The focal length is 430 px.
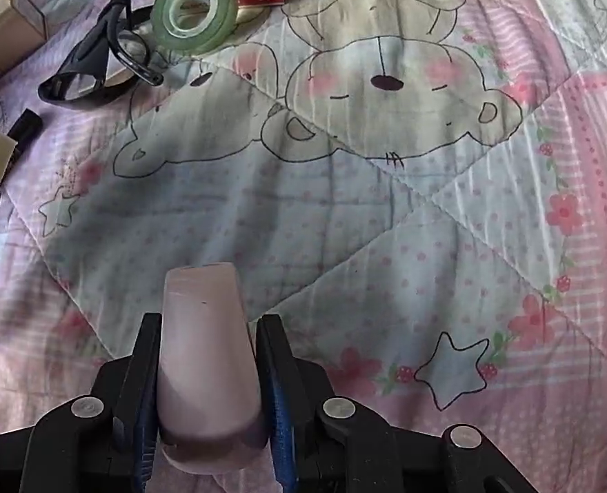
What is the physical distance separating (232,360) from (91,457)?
0.125ft

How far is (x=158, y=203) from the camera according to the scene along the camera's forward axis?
0.170m

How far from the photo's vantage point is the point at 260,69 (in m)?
0.185

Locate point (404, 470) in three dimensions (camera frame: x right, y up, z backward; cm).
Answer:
(2.1, -4.2, -7.2)

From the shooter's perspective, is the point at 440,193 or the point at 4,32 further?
the point at 4,32

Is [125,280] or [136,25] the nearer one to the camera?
[125,280]

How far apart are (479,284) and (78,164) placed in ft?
0.615

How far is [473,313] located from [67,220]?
175mm

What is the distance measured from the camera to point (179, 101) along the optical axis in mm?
187

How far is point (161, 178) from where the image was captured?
0.174 m

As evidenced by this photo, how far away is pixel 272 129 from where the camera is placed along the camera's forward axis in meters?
0.173

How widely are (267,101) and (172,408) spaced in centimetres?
13.8

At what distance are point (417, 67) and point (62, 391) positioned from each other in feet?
0.672

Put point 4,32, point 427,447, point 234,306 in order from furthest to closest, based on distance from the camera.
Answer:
point 4,32, point 234,306, point 427,447

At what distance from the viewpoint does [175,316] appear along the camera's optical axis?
101 millimetres

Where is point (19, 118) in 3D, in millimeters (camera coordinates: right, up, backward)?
(-158, 73, -194)

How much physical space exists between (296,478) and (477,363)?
0.085 m

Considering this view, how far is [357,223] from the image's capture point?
0.506 ft

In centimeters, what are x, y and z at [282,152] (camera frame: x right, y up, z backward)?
(-0.8, 3.8, -16.9)

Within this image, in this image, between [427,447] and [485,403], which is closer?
[427,447]

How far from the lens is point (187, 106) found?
7.27 inches

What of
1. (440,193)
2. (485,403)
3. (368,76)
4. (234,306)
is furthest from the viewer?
(368,76)

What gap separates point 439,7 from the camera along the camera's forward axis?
0.183 meters
